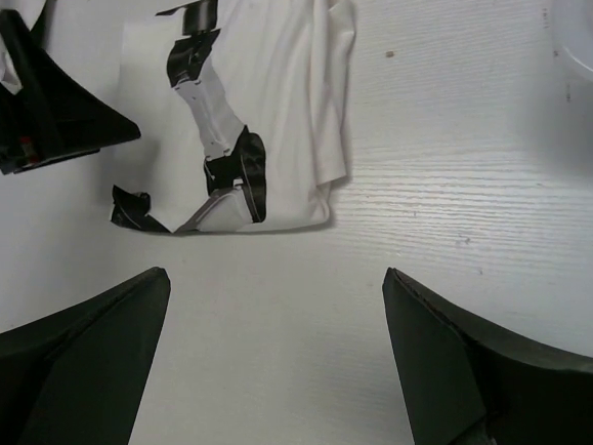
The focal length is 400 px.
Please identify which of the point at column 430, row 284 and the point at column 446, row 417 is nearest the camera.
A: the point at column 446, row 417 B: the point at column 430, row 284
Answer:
A
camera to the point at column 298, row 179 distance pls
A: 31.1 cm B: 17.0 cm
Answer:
A
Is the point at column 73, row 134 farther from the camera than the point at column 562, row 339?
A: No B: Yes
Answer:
B
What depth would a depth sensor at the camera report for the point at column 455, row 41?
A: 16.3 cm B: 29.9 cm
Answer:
B
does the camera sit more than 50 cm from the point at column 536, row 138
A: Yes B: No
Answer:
B
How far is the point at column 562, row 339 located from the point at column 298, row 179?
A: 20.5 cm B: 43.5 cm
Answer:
A
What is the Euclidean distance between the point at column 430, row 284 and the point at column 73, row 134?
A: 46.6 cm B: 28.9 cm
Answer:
B
